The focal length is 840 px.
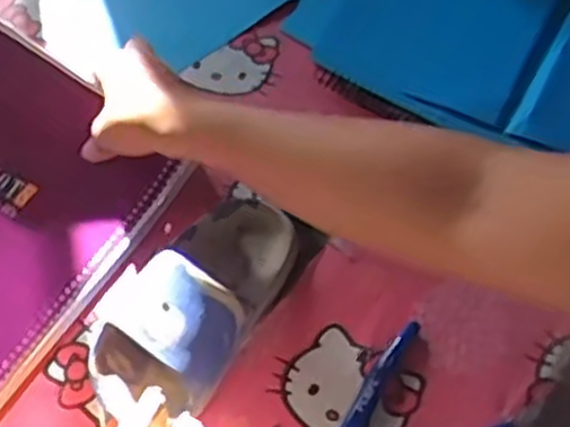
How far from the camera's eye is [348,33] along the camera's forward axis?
2.367ft

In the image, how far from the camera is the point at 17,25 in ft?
2.319

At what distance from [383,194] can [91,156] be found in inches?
9.81

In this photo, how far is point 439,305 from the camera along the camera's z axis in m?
0.578

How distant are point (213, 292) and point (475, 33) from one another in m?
0.343

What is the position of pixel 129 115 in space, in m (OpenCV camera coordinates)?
(-0.101, -0.064, 0.535)

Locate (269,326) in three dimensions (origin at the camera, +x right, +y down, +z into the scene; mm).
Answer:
(-11, 75, 569)

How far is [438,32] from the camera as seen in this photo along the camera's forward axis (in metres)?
0.717

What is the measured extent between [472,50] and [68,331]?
0.404 meters

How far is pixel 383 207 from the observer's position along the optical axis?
17.81 inches

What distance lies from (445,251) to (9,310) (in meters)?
0.298

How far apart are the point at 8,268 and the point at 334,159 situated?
0.811 ft

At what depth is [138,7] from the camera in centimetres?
80.0

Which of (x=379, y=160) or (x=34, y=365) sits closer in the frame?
(x=379, y=160)

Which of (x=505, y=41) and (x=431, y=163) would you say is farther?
(x=505, y=41)

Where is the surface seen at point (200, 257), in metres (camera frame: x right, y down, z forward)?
(-0.058, 0.030, 0.571)

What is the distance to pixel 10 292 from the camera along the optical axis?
562 mm

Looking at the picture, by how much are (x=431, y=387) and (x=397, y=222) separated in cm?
15.5

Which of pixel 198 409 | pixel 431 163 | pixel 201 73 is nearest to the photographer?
pixel 431 163

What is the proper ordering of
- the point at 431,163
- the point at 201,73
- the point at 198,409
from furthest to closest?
the point at 201,73, the point at 198,409, the point at 431,163

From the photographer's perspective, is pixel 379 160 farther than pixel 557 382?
No

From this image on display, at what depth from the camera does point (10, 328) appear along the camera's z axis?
55.1cm

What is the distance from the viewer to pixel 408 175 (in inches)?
17.47
